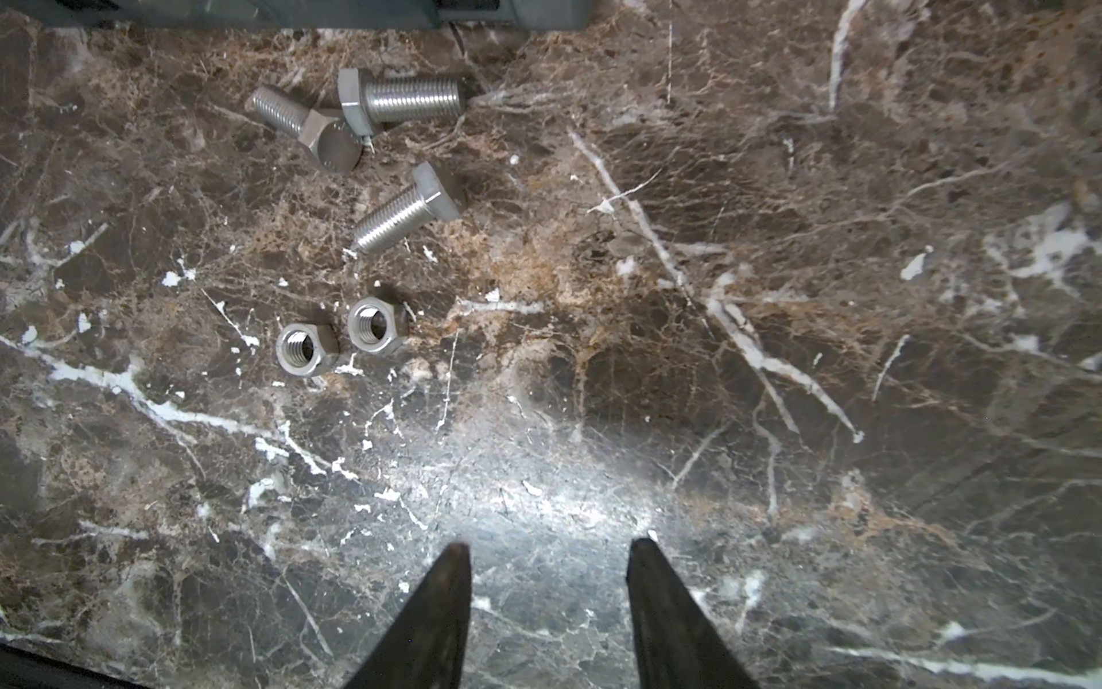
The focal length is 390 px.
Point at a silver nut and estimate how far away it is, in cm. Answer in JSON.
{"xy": [307, 348], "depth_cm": 19.5}
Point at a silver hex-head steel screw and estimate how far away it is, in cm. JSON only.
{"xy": [323, 132], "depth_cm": 16.5}
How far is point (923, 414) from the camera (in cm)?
15.7
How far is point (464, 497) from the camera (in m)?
0.187
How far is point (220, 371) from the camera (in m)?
0.204
